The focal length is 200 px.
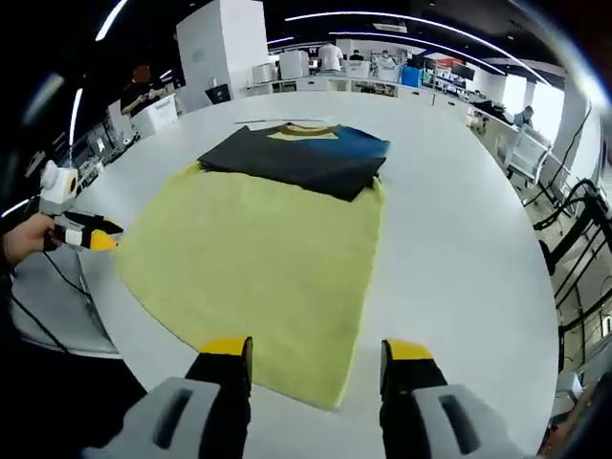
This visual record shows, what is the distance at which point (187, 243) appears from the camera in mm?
196

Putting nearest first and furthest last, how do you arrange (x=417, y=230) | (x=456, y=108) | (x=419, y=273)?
(x=419, y=273) < (x=417, y=230) < (x=456, y=108)

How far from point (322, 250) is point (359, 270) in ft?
0.122

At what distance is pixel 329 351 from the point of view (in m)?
0.123

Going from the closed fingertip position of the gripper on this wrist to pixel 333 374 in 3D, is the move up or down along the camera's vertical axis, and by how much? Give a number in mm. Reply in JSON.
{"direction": "down", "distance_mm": 29}

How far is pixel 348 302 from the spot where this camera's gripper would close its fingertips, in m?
0.026

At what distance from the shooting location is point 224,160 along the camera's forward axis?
304 millimetres

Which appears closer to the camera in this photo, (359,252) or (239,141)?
(359,252)

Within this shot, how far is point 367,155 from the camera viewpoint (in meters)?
0.277

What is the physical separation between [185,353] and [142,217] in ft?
0.849

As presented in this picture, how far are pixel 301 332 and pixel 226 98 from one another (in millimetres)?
2944

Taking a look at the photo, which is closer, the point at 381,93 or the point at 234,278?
the point at 234,278

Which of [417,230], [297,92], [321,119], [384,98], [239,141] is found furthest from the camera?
[297,92]

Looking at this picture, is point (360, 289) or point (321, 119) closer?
point (360, 289)

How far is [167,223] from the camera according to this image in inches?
8.77

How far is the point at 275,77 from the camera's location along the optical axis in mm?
1865

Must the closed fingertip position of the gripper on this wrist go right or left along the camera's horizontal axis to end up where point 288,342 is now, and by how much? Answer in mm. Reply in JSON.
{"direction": "left", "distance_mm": 29}

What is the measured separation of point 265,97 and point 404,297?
1129 mm

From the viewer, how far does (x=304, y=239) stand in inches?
7.37

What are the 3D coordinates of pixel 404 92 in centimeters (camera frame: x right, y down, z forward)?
(93.3, -158.5, 146.5)

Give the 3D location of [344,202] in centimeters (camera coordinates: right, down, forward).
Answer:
(3.4, -4.8, 21.8)

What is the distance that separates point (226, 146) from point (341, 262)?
1.100ft

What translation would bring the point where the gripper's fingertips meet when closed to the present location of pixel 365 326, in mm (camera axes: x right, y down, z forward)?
(25, 2, 4)

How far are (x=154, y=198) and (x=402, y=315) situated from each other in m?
0.409

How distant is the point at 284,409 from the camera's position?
9.7 centimetres

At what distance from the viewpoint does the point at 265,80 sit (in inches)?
72.58

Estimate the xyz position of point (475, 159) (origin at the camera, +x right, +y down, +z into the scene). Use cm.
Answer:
(35.6, -19.2, 30.7)
